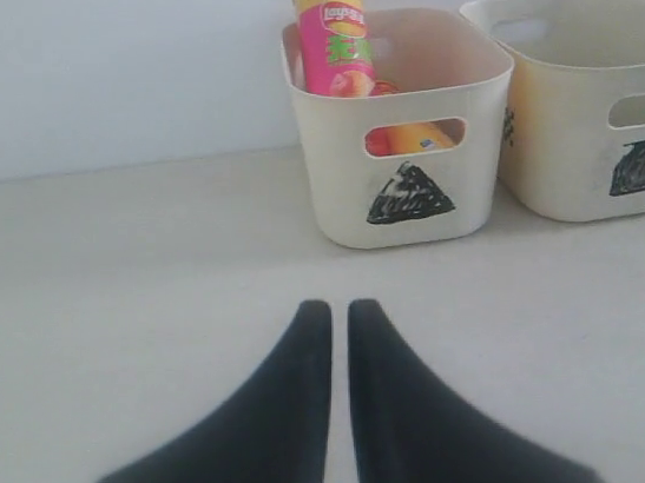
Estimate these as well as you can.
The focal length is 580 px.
The depth of the spot at pixel x=415, y=73 is 64.3 cm.
The range from the camera to the pink tube at x=337, y=26 is 52.9 cm.
The depth of the yellow tube at x=420, y=137 is 53.1 cm.
Between the triangle bin at x=321, y=185 and the spot at pixel x=87, y=418, the nearer to the camera turns out to be the spot at pixel x=87, y=418.
The range from the camera to the spot at pixel x=164, y=356 is 43.3 cm.
From the yellow tube at x=420, y=137 to the pink tube at x=337, y=26 it is 12.8 cm.
From the viewpoint of this photo, the spot at pixel x=348, y=390 is 10.8 cm away.
The scene depth at the spot at pixel x=13, y=193 is 66.0 cm.
